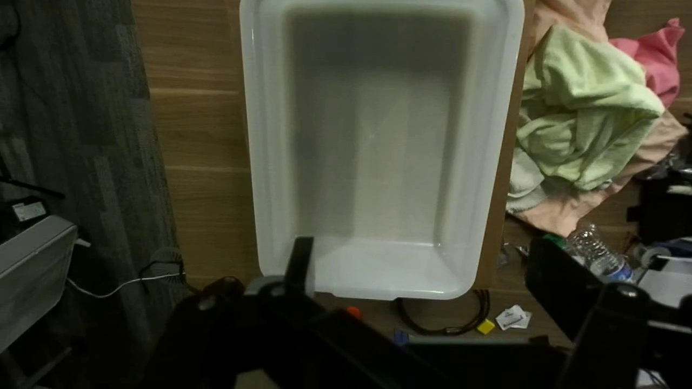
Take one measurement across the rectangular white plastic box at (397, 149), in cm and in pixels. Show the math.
Actual size ≈ 27.0 cm
Endpoints: (250, 149), (499, 149)
Size in the image = 499 - 250 = 249 px
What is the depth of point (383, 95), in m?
0.494
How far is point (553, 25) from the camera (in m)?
0.649
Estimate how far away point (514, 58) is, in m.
0.381
